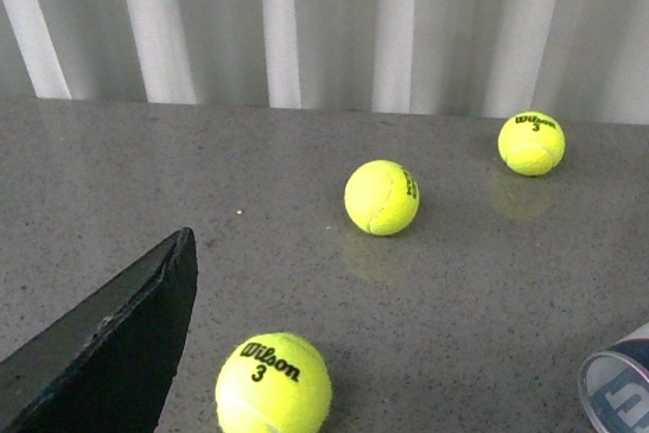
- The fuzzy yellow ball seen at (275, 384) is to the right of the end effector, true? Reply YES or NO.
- NO
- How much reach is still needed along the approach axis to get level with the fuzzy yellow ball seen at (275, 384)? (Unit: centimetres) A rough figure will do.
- around 12 centimetres
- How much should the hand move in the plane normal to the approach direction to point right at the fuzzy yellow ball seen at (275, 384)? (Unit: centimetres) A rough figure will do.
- 6 centimetres to the left; 20 centimetres down
